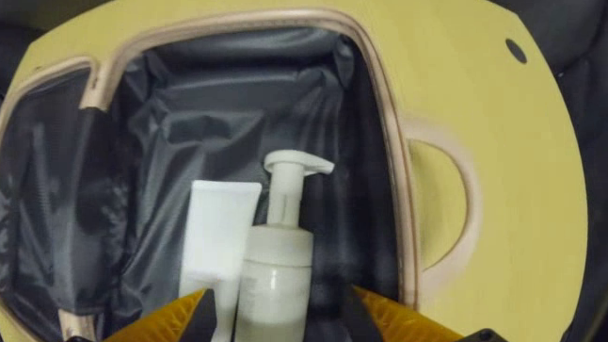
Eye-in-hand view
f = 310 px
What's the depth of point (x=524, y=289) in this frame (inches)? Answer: 9.7
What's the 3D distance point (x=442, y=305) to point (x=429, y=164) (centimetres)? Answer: 15.5
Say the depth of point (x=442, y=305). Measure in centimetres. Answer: 24.2
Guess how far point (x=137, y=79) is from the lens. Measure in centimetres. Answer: 22.8
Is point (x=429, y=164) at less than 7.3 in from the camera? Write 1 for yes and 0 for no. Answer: 0
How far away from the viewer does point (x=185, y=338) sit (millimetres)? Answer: 97
